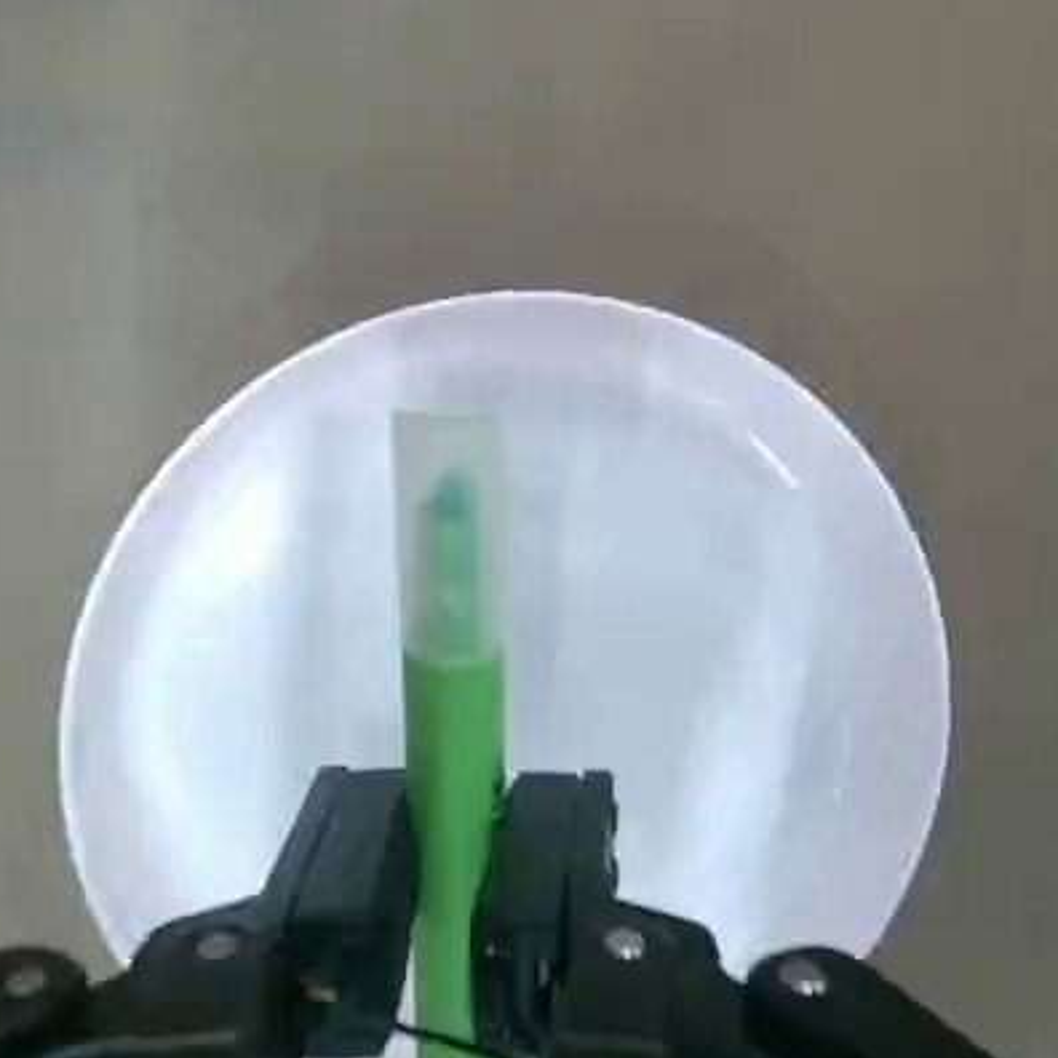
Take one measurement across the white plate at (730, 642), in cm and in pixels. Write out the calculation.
Actual size: about 17.8 cm
Opposite edges: (77, 624), (940, 635)
Apparent size = sqrt((940 - 77)^2 + (635 - 624)^2) = 863 px
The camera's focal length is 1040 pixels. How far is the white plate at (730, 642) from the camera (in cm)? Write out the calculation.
Depth = focal length * actual size / apparent size = 1040 * 17.8 / 863 = 21.5 cm
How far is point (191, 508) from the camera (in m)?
0.201
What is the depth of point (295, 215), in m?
0.210
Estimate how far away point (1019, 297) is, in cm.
23.4
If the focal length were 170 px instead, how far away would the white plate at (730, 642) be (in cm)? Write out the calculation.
Depth = focal length * actual size / apparent size = 170 * 17.8 / 863 = 3.5 cm
